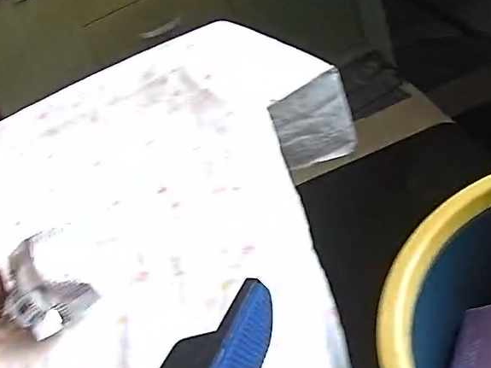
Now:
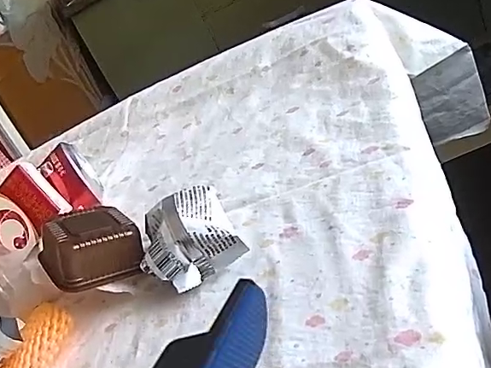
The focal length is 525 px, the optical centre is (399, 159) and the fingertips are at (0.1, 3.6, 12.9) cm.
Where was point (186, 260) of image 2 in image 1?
[44, 306]
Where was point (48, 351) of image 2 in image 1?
out of view
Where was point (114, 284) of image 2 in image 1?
out of view
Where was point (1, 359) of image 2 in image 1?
out of view
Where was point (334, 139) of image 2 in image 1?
[187, 177]
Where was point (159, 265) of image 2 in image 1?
[20, 311]
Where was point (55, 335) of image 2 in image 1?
out of view
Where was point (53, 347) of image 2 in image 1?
out of view
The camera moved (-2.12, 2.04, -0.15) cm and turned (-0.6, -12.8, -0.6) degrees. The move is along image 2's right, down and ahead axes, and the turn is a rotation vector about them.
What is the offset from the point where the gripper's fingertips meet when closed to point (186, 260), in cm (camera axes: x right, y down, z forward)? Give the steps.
Match in image 1: (44, 306)
Lens distortion: too large to triangulate
Depth by eye ~ 27.4 cm
Right of the camera ~ -12.0 cm
Down from the camera ~ 5.7 cm
Offset = (right, down, depth) - fingertips = (-12.0, 5.7, 27.4) - (0.1, 3.6, 12.9) = (-12.1, 2.1, 14.5) cm
Would the fingertips close on that exact spot? no
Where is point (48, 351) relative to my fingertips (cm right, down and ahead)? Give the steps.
Match in image 1: out of view, so can't triangulate
Depth by eye ~ 25.1 cm
Right of the camera ~ -21.4 cm
Down from the camera ~ 11.7 cm
Offset = (right, down, depth) - fingertips = (-21.4, 11.7, 25.1) - (0.1, 3.6, 12.9) = (-21.5, 8.1, 12.2) cm
Would the fingertips close on that exact spot? no
